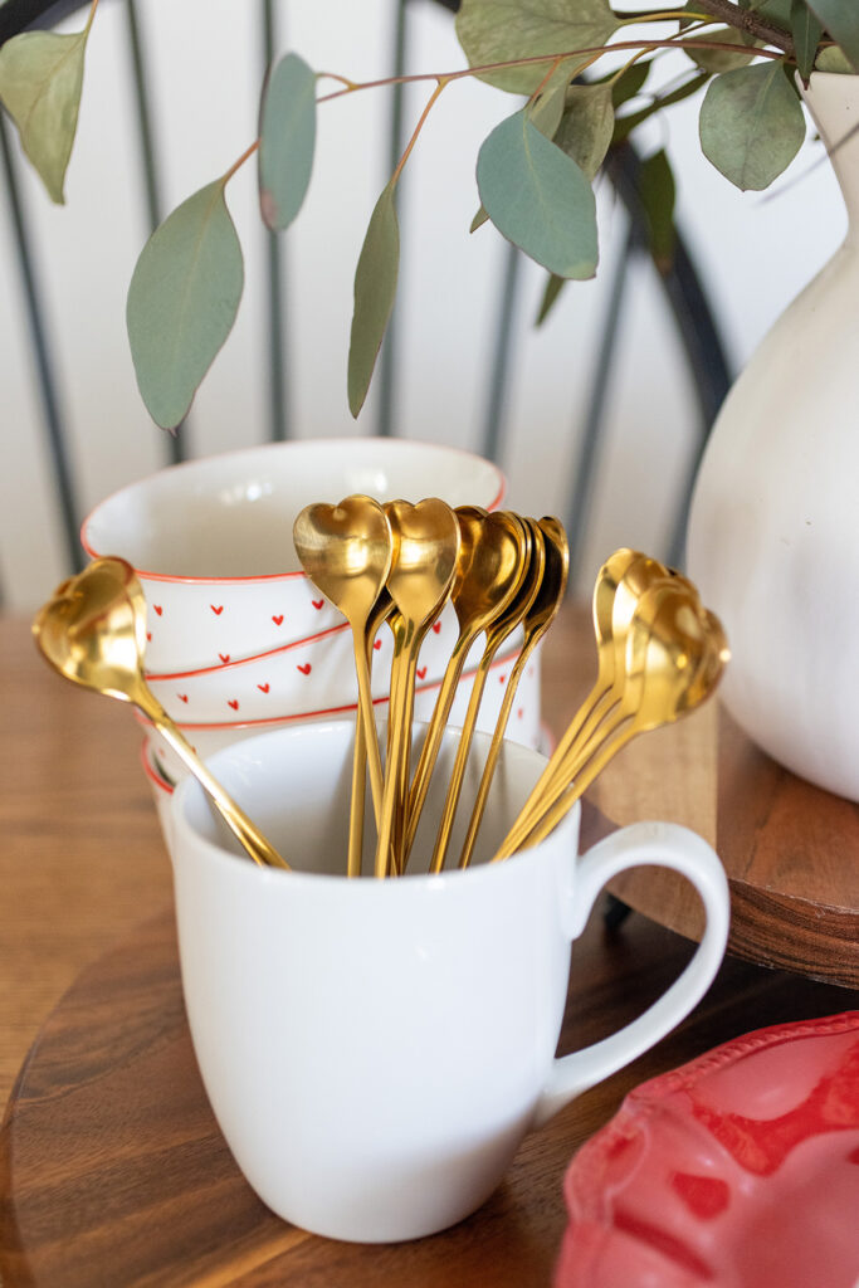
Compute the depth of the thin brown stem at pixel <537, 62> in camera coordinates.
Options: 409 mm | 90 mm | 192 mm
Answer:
409 mm
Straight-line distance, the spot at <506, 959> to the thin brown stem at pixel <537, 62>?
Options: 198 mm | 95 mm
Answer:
198 mm
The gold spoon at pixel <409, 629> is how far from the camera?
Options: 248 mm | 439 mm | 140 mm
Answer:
439 mm
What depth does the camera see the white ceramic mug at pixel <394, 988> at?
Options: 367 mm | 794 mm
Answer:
367 mm
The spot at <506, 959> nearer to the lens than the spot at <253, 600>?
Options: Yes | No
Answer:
Yes
